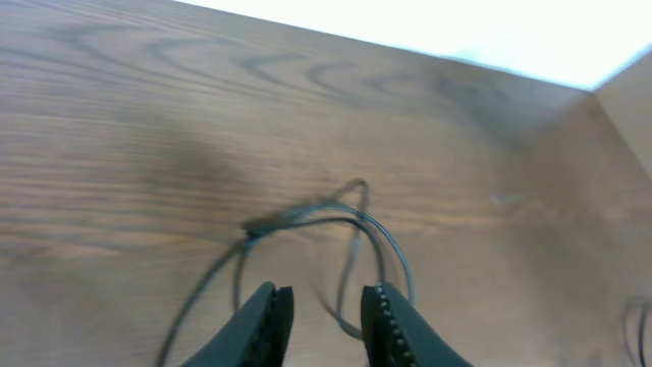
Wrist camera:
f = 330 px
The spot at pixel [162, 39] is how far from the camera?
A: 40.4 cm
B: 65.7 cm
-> A: 40.4 cm
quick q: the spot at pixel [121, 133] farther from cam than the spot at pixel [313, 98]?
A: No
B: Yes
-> A: No
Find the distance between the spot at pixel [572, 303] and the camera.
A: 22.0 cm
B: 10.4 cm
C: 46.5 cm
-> C: 46.5 cm
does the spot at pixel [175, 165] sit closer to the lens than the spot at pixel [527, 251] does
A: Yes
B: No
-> A: Yes
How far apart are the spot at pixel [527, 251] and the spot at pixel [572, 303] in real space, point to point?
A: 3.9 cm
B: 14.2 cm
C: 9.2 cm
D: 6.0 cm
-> C: 9.2 cm
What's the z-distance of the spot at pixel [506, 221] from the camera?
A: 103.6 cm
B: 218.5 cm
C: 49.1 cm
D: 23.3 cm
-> C: 49.1 cm
